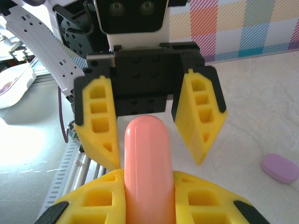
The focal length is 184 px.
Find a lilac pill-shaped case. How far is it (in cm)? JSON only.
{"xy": [280, 168], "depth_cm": 33.6}
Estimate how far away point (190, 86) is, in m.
0.13
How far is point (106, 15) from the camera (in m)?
0.12
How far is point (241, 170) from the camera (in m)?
0.37
